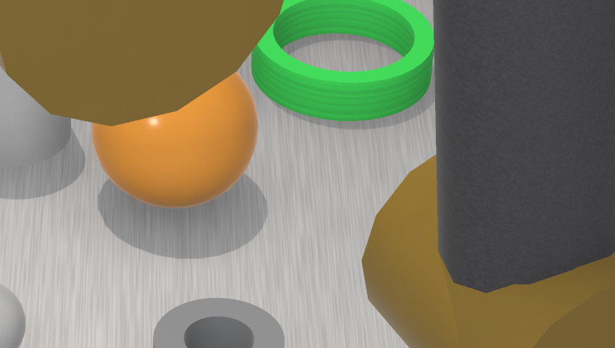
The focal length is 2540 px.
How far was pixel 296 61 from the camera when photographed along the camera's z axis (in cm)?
133.2

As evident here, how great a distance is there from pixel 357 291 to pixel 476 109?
1.089 feet

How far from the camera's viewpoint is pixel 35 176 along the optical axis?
1277 mm

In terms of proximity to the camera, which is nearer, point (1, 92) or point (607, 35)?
point (607, 35)

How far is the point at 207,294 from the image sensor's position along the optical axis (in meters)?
1.205

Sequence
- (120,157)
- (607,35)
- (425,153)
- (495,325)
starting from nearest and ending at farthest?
(607,35)
(495,325)
(120,157)
(425,153)

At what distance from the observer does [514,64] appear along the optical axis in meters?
0.873

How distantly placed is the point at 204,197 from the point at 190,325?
0.100m

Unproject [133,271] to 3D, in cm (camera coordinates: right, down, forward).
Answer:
(-8.4, 4.7, 121.7)

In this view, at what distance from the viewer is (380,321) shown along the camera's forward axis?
1.196 metres

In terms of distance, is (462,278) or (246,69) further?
(246,69)

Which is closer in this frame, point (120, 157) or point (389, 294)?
point (389, 294)

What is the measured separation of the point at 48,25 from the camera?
715mm

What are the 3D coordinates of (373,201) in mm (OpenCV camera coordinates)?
(33, 14, 1274)

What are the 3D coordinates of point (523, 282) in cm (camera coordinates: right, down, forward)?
(7.9, 4.0, 93.2)

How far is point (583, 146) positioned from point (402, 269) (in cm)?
11.3

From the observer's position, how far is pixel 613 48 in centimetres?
87.8

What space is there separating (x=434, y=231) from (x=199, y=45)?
246 millimetres

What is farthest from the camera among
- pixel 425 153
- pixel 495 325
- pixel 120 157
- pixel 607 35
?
pixel 425 153

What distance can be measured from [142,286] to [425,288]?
271 millimetres

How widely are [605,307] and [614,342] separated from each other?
2.0cm

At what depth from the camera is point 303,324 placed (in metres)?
1.191

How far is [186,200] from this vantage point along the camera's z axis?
1235mm
